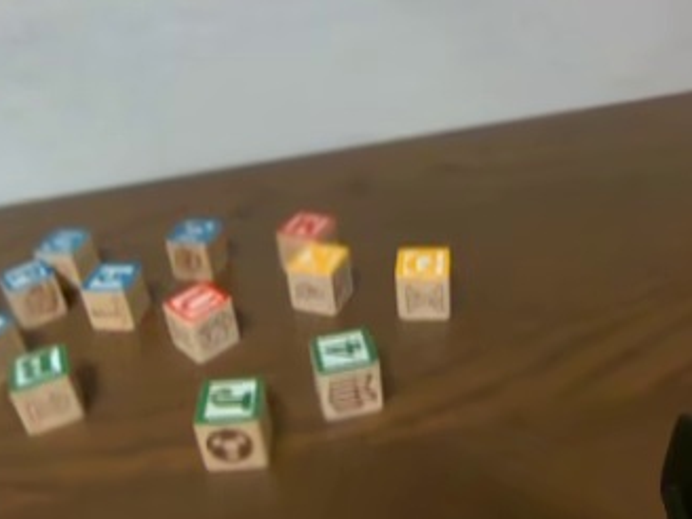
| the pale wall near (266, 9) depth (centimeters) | 56 |
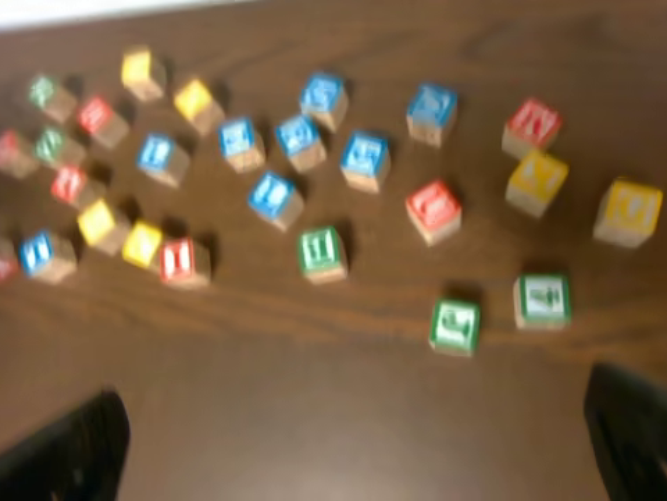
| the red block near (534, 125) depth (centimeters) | 33 |
